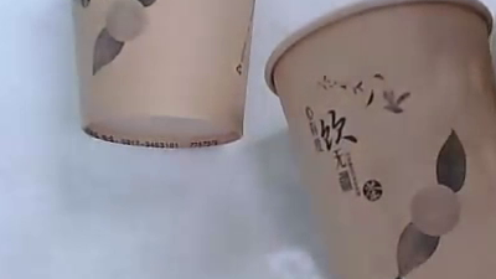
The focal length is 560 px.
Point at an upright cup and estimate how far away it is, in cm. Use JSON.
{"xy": [160, 10], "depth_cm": 16.1}
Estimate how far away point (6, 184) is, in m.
0.23
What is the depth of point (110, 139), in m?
0.20
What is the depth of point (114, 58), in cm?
16.4
